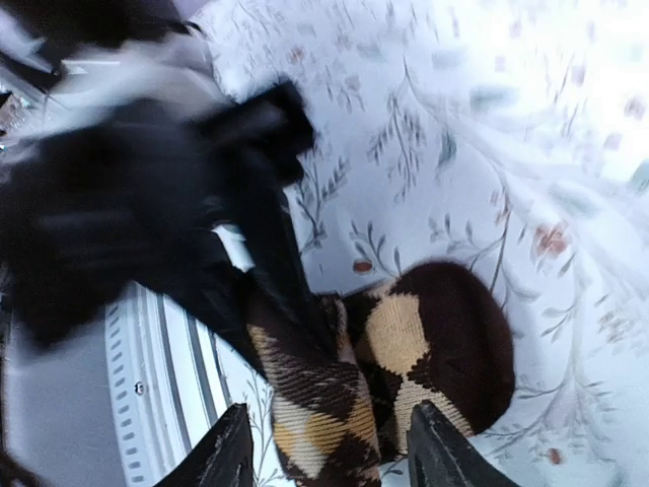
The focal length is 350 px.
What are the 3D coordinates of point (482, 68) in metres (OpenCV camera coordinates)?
(0.094, -0.105, 0.177)

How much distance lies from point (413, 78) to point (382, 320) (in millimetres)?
153

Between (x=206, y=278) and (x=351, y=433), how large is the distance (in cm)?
7.3

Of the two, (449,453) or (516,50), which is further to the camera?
(516,50)

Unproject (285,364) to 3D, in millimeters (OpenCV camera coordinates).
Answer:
(-14, 43, 114)

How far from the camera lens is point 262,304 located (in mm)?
116

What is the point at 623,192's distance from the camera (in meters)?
0.117

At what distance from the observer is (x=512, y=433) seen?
0.359ft

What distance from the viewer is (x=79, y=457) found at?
22.5cm

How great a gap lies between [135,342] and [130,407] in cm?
5.1

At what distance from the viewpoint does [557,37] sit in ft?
0.519

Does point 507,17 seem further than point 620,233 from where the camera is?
Yes

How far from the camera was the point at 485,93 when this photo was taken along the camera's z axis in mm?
170

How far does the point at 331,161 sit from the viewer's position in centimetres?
20.4

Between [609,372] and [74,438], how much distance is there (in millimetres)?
411

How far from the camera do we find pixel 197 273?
10.6 cm

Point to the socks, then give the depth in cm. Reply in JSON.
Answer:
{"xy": [406, 355], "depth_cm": 12.1}

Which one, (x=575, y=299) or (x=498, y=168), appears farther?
(x=498, y=168)
